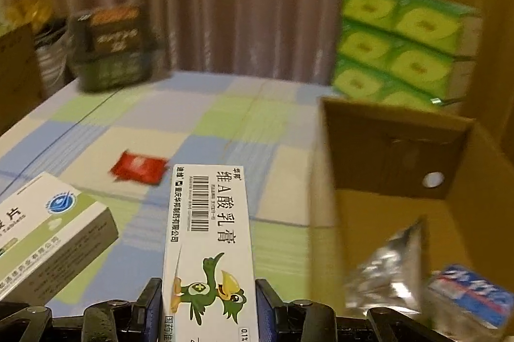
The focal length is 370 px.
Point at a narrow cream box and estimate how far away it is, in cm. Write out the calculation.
Pixel: (209, 253)
Endpoints: (162, 276), (254, 275)
Size in pixels = sqrt((254 - 162)^2 + (276 - 275)^2) = 92 px
Physical size ≈ 3.5 cm
Depth = focal length * physical size / size in pixels = 370 * 3.5 / 92 = 14.1 cm
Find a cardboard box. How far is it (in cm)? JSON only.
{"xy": [394, 165], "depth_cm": 42.5}
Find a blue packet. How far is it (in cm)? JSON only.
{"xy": [472, 297], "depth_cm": 23.3}
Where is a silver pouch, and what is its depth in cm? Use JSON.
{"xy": [389, 268], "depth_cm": 28.4}
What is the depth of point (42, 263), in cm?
17.4
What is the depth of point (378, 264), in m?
0.291
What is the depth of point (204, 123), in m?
0.620
